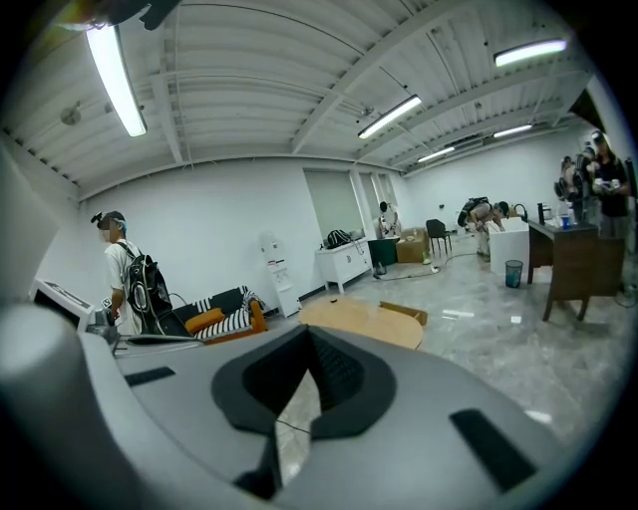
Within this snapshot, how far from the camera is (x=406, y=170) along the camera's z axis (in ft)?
15.450

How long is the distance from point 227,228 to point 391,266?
3.203 meters

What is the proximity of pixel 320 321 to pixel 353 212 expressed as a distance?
3131 millimetres

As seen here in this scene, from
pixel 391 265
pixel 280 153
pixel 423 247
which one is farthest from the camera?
pixel 391 265

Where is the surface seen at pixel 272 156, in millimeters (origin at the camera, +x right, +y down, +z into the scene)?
(-704, -1803, 2446)

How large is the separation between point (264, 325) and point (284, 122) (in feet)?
9.368

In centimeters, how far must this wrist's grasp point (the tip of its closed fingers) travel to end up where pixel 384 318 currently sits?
98.6

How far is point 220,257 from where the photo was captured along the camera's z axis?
2.020 metres

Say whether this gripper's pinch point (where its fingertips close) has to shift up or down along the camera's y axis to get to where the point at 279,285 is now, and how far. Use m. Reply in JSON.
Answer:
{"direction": "down", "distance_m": 0.390}

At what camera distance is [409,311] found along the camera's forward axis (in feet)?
3.085

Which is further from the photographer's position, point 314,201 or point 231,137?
point 314,201

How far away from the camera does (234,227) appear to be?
2129mm

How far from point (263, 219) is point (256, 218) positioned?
4.48 inches

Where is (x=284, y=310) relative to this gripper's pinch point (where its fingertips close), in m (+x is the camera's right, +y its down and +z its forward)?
(-0.386, 0.768, 2.046)

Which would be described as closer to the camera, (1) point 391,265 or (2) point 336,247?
(2) point 336,247

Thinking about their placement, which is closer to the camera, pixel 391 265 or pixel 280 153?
pixel 280 153

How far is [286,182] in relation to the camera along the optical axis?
8.458 ft

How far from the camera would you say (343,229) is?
11.192 ft

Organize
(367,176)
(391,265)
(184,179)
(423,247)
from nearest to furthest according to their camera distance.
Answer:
(184,179) → (423,247) → (391,265) → (367,176)

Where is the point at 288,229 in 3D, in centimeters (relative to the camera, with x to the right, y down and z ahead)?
(-39.0, -44.0, 257.1)

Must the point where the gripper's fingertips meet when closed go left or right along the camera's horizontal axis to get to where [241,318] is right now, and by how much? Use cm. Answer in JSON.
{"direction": "left", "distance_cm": 81.2}

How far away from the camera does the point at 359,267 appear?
9.081ft

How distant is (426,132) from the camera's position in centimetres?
254.2

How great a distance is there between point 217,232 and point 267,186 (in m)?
1.116

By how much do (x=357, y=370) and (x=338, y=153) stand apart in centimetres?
388.7

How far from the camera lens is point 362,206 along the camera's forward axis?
366.3 centimetres

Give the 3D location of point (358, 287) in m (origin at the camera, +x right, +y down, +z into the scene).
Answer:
(0.830, 0.570, 2.562)
